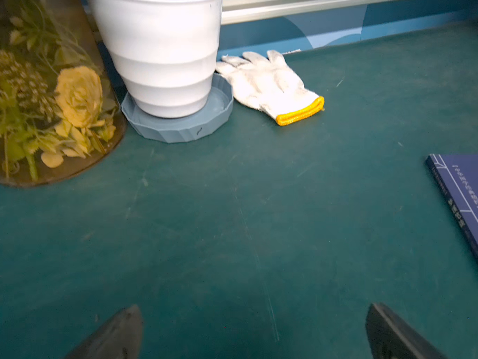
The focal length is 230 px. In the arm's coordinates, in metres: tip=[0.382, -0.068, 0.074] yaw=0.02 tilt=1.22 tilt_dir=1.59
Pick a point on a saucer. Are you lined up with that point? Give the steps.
Saucer: pixel (177, 130)
Spot straight below the gripper: (257, 334)
Error right in the picture: about -0.079 m
Error up in the picture: about 0.159 m
Picture right, in the arm's axes = (cos(yaw), sin(yaw)) = (cos(0.02), sin(0.02)) = (1.000, 0.020)
Picture up, in the arm's axes = (-sin(yaw), cos(yaw)) = (-0.020, 1.000)
Move = error right * picture right + error up * picture up = -0.079 * (1.000, 0.020) + 0.159 * (-0.020, 1.000) = (-0.082, 0.157) m
Target = tip + move = (0.382, -0.068) + (-0.082, 0.157) = (0.300, 0.089) m
Length of the move = sqrt((-0.082)^2 + 0.157^2) = 0.177 m
Lined up (within 0.02 m)? 0.177 >= 0.02, so no
